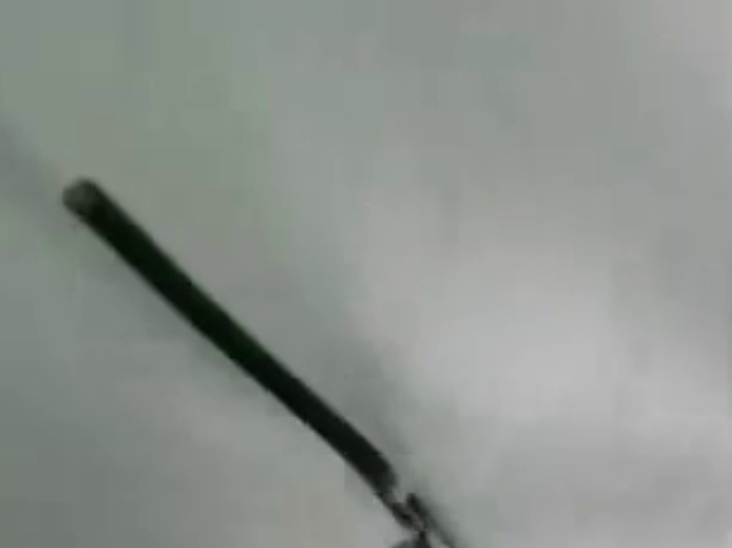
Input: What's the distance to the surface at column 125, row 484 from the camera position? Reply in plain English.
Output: Roughly 15 centimetres from the viewpoint.
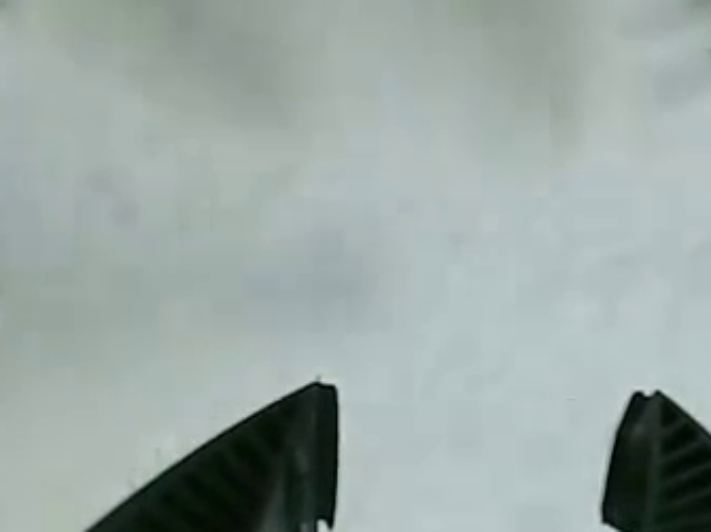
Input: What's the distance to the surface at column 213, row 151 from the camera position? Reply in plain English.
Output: Roughly 16 centimetres from the viewpoint.
